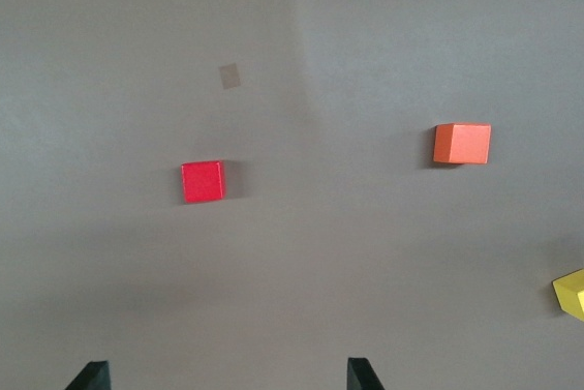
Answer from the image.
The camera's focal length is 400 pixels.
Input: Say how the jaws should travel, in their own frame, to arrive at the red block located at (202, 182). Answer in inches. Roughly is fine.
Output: 2 inches to the left, then 3 inches up, then 14 inches forward
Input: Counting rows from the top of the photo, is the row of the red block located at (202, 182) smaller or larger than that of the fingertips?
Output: smaller
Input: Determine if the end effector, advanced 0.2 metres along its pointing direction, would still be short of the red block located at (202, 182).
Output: yes
